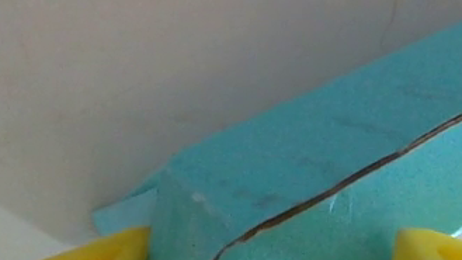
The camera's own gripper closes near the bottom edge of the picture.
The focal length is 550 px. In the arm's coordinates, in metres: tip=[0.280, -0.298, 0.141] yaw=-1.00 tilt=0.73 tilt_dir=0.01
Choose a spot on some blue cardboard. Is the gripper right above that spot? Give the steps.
Blue cardboard: pixel (278, 214)
Going straight down, the gripper lands at: (278, 258)
Gap right in the image ≈ -0.008 m
Gap up in the image ≈ 0.010 m
Image right, in the arm's axes = (cos(yaw), sin(yaw)) = (cos(-1.00), sin(-1.00)) = (0.540, -0.841)
Image up, in the arm's axes = (-sin(yaw), cos(yaw)) = (0.841, 0.540)
Move = gap right × image right + gap up × image up = -0.008 × (0.540, -0.841) + 0.010 × (0.841, 0.540) = (0.004, 0.012) m
Goal = tip + move = (0.280, -0.298) + (0.004, 0.012) = (0.284, -0.286) m
Distance to move = √(0.004² + 0.012²) = 0.013 m
Lined up (within 0.02 m)? 0.013 < 0.02, so yes
